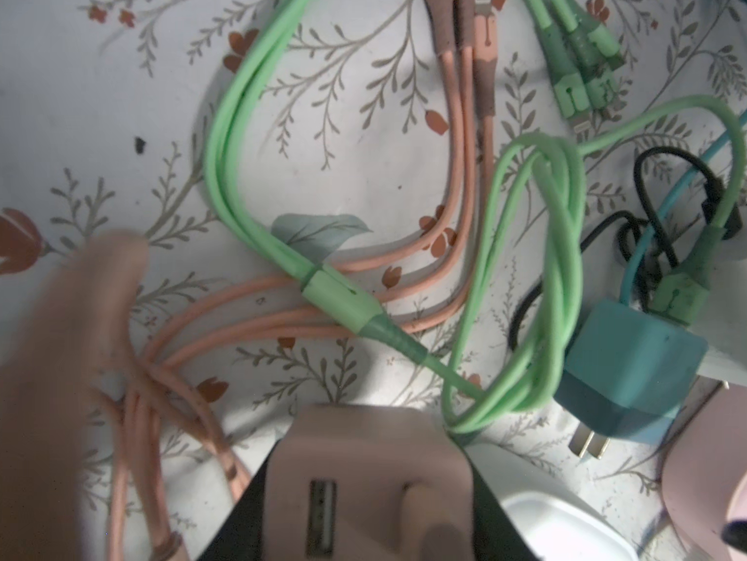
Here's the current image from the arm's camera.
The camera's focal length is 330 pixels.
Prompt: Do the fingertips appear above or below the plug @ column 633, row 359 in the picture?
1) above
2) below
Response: 2

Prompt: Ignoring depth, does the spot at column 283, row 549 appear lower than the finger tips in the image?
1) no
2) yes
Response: 2

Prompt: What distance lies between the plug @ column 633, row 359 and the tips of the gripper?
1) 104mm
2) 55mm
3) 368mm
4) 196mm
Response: 1

